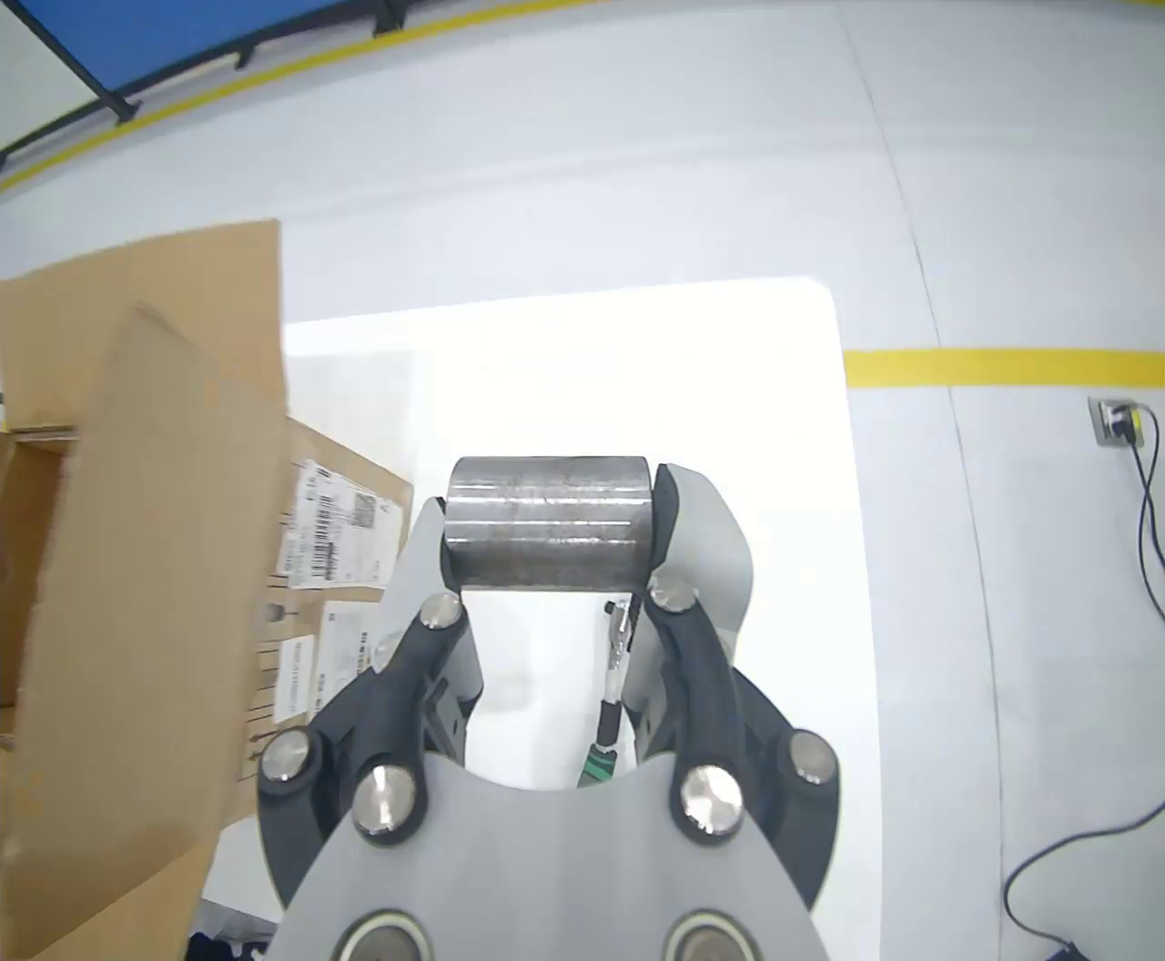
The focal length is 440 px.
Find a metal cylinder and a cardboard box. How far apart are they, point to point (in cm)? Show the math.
Metal cylinder: pixel (523, 521), depth ≈ 11.3 cm
Cardboard box: pixel (151, 451), depth ≈ 17.3 cm
Gap across the image ≈ 16.2 cm
Depth gap = 17.3 - 11.3 = 6.0 cm
Straight-line distance = √(gap across the image² + depth gap²) = √(16.2² + 6.0²) = 17.3 cm
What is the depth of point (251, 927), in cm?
81.7
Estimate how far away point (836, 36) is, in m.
1.263
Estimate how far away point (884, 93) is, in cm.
117.8
